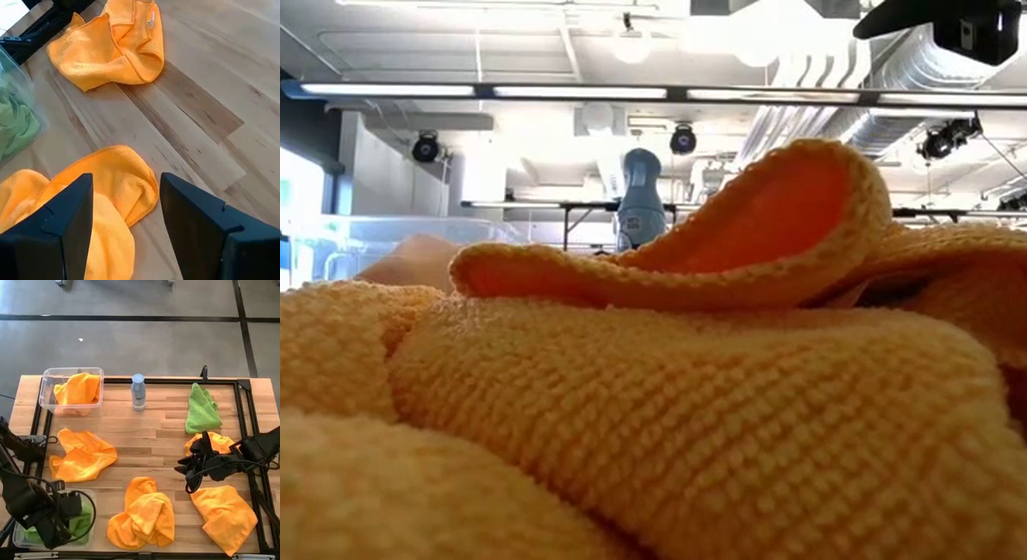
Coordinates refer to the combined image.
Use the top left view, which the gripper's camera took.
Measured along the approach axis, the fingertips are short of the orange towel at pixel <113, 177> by 9 in.
